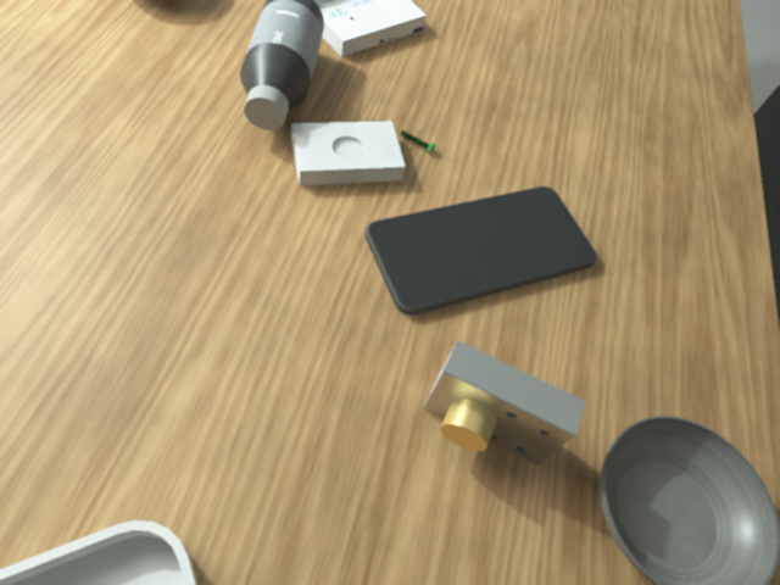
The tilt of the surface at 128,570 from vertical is 90 deg.
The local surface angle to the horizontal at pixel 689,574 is 32 deg.
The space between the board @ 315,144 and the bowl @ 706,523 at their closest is 23.4 cm.
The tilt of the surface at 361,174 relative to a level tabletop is 88 deg.
